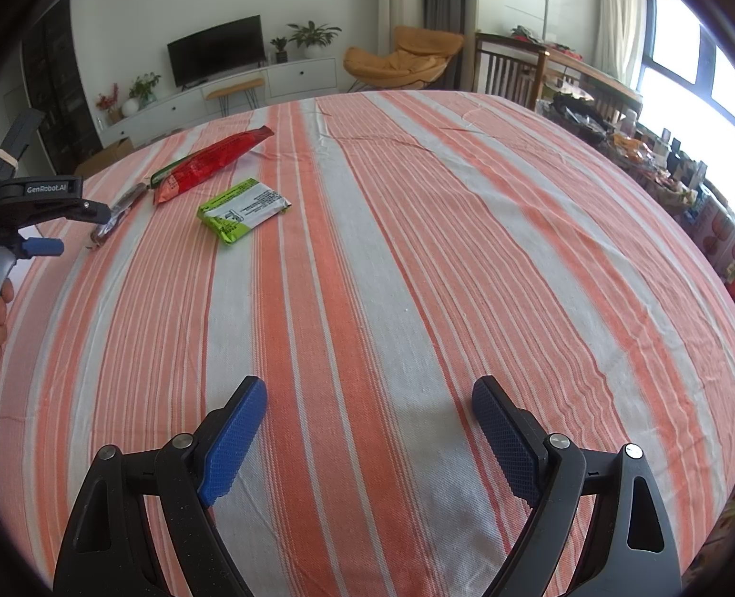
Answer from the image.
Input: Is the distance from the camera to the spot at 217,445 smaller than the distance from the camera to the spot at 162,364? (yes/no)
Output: Yes
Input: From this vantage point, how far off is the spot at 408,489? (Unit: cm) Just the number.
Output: 9.2
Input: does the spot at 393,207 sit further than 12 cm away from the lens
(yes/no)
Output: Yes
